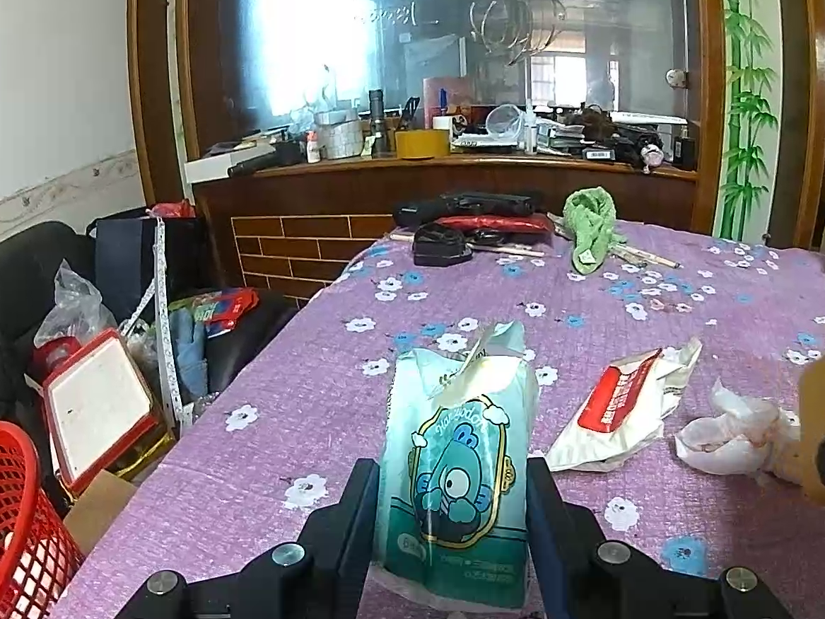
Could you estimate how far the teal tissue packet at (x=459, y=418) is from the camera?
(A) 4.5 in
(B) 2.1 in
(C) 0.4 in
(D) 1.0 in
A
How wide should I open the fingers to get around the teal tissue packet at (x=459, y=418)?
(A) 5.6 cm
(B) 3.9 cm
B
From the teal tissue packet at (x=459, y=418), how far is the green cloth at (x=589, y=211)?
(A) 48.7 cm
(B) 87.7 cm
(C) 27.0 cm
A
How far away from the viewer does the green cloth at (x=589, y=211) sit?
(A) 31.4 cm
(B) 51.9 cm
B
